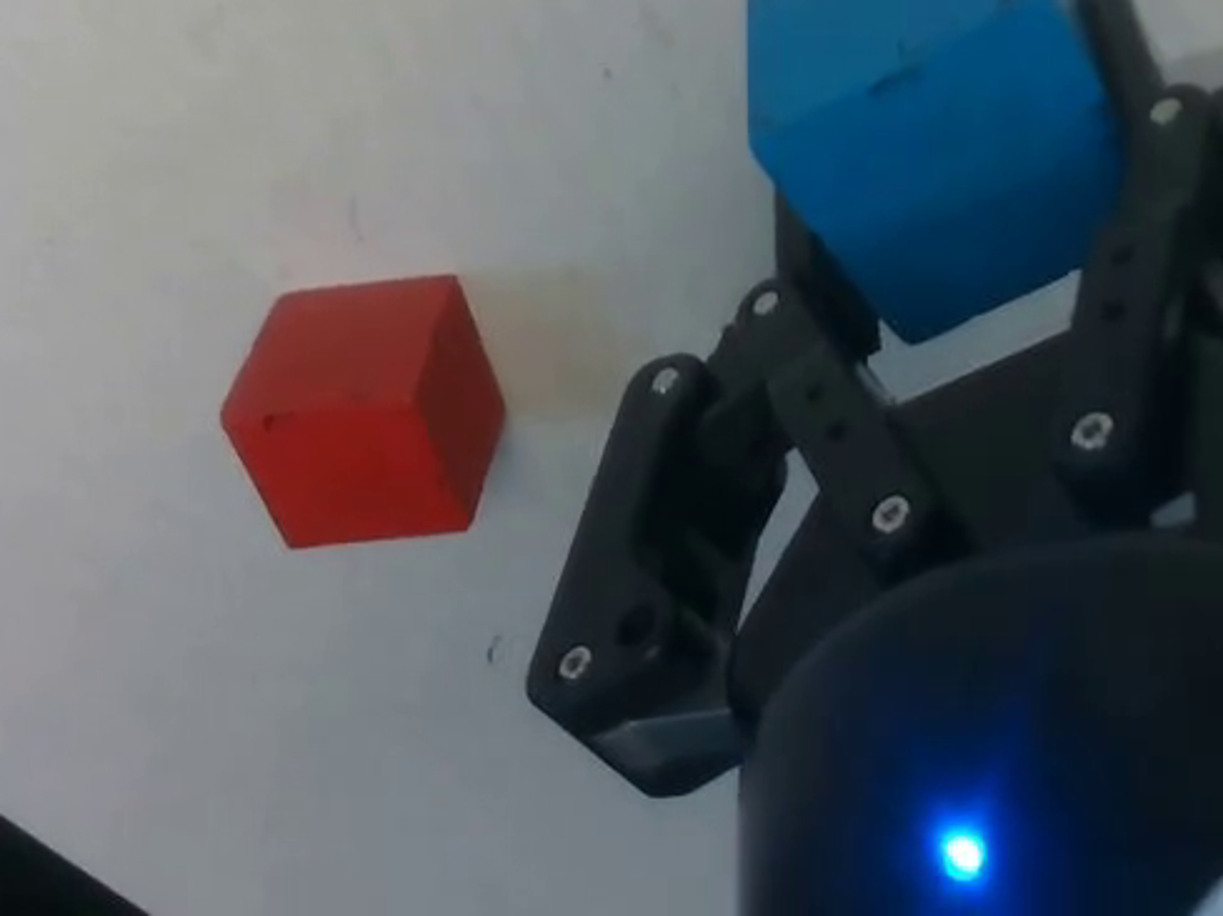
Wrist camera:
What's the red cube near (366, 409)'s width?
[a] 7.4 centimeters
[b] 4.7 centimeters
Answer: [a]
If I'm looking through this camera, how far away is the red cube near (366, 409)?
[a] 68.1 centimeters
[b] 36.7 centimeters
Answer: [b]
